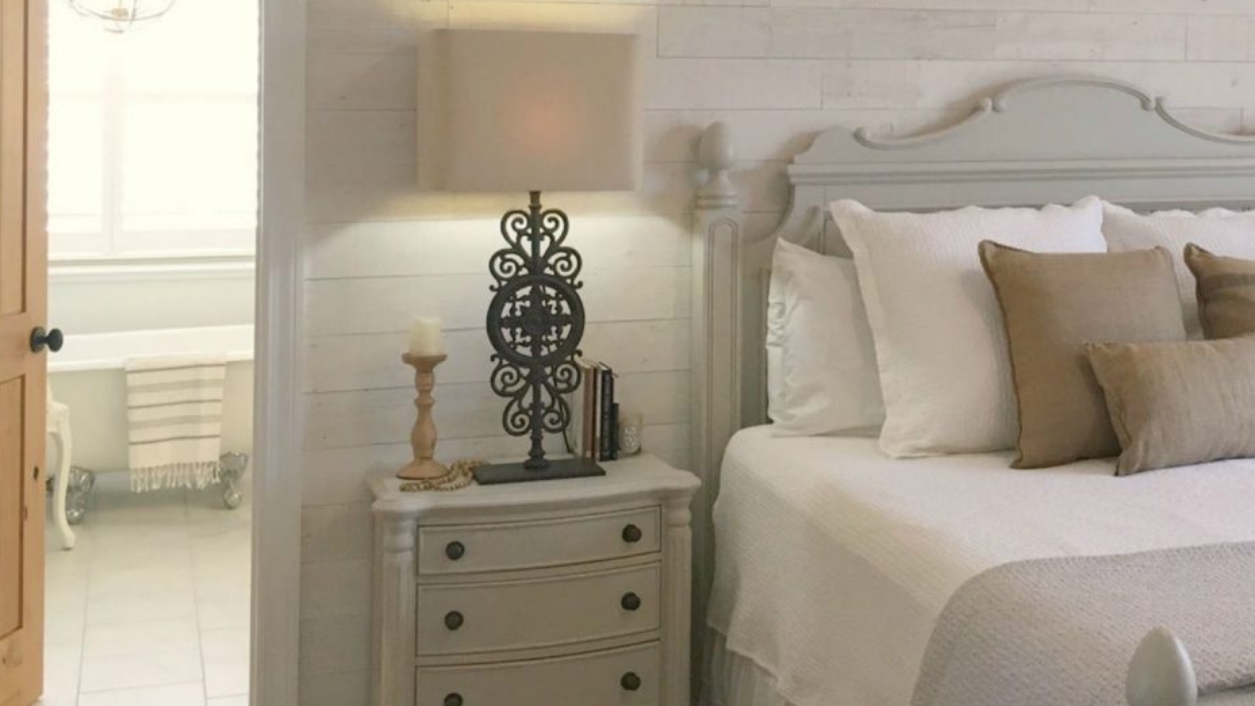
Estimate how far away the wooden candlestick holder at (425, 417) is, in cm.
347.3
